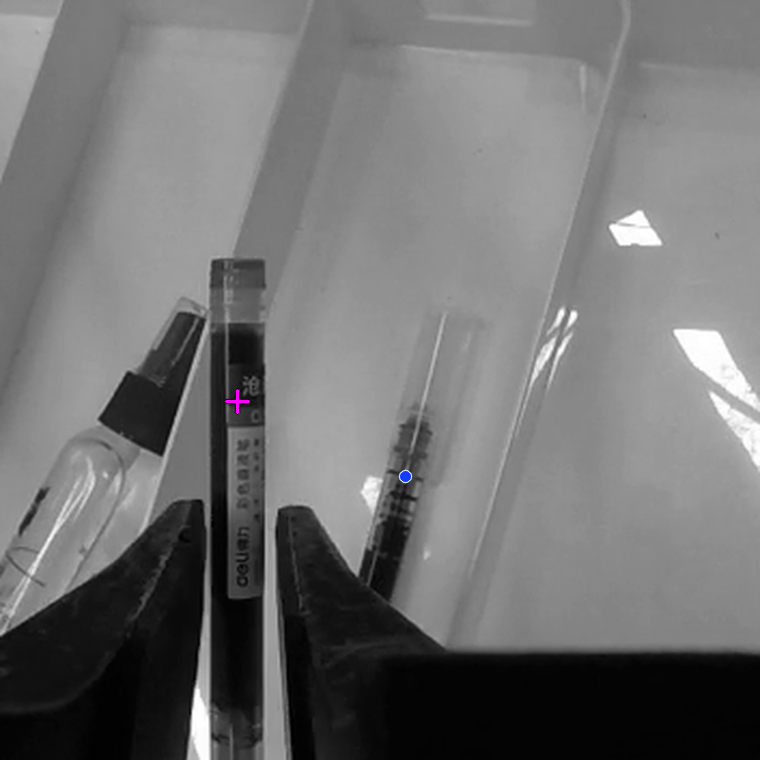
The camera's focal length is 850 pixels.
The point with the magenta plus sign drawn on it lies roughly 2.3 cm from the fingertips.
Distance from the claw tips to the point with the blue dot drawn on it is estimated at 7.8 cm.
